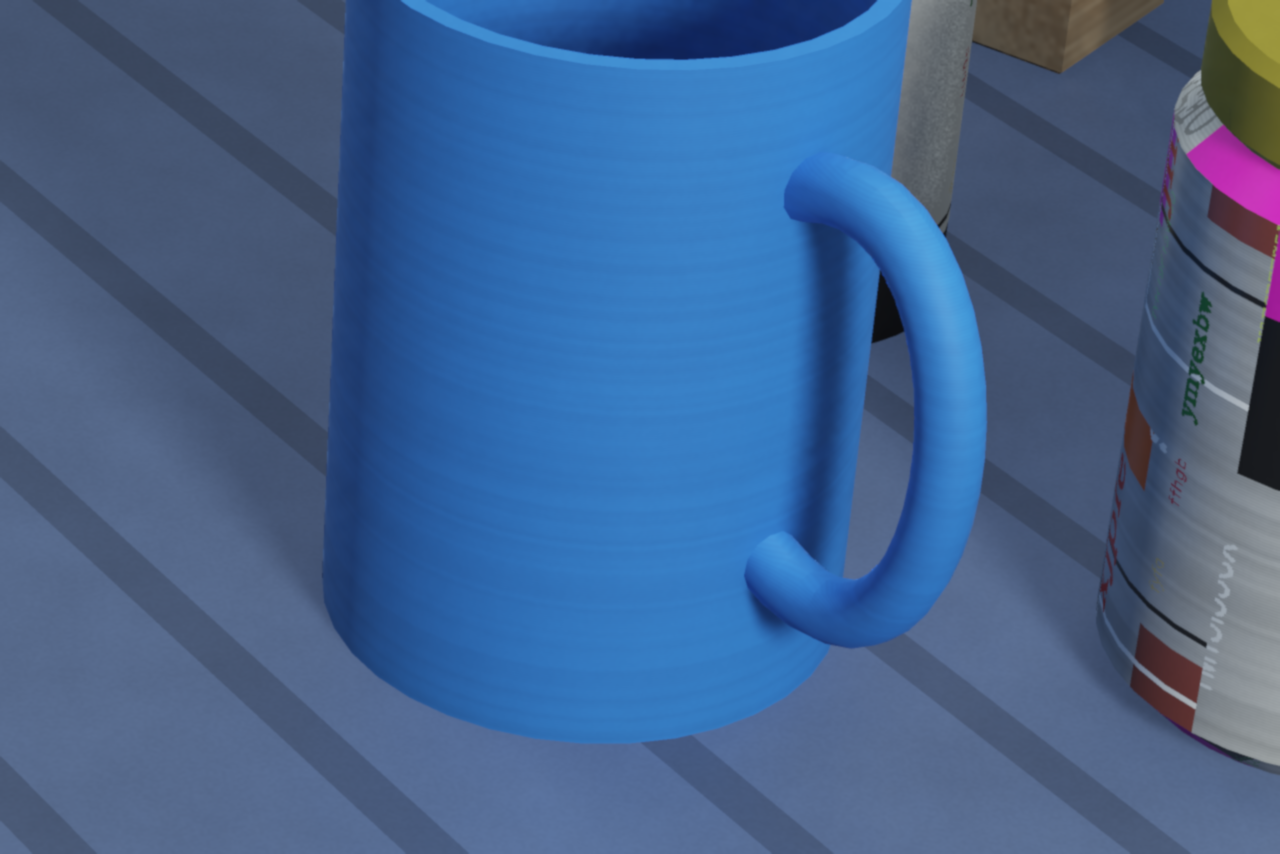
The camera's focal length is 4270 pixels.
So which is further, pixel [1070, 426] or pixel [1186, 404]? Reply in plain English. Pixel [1070, 426] is further away.
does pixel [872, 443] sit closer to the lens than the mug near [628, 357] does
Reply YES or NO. NO
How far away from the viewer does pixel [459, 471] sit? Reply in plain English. It's roughly 615 millimetres from the lens.
